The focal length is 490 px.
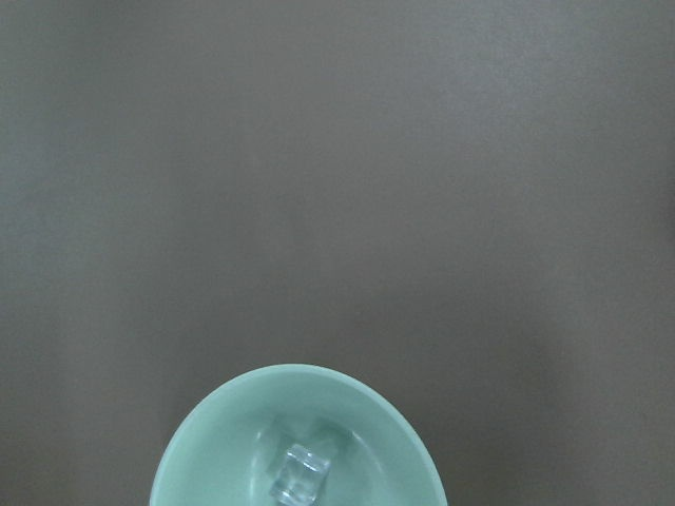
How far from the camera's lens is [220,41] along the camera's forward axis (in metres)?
0.340

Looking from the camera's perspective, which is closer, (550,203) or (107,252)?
(550,203)

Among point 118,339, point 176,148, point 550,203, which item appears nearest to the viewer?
point 550,203

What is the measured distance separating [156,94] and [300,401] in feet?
0.781

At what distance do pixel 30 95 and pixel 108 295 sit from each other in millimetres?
183

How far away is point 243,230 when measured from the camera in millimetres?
304

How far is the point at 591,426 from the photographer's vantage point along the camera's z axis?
234 millimetres

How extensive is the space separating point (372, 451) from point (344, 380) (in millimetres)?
59

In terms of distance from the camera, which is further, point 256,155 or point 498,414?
point 256,155

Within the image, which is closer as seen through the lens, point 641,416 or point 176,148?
point 641,416

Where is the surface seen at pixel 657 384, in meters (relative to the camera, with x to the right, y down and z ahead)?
(0.152, 0.063, 0.231)

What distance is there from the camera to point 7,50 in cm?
39.3

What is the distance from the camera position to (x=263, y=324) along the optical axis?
11.31 inches

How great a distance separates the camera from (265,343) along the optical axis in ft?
0.933

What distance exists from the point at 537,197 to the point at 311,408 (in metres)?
0.164

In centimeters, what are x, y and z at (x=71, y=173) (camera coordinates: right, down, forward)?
(-19.1, -5.6, 34.8)

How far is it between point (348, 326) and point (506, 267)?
0.092 metres

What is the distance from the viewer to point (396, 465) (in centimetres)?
22.7

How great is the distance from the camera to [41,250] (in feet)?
1.113

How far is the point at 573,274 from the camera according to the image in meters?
0.251

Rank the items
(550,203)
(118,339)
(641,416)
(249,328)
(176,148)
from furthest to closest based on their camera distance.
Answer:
(176,148)
(118,339)
(249,328)
(550,203)
(641,416)

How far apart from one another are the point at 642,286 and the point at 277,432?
20.0 centimetres

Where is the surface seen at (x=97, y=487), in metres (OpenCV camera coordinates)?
(-0.144, 0.141, 0.290)
